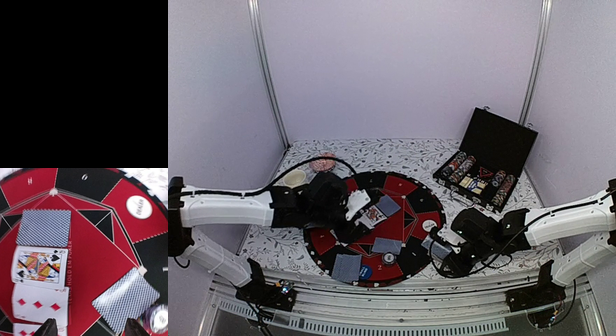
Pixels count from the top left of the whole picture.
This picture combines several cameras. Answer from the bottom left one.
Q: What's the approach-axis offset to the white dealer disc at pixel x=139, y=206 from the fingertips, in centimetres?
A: Around 17.8 centimetres.
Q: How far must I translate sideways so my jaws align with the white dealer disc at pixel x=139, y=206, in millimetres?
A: 86 millimetres right.
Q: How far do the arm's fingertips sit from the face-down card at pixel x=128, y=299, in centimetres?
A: Around 11.2 centimetres.
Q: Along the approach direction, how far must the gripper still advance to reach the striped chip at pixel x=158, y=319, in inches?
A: Around 1.7 inches.
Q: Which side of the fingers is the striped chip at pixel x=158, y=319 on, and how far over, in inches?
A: 3.5 inches right.
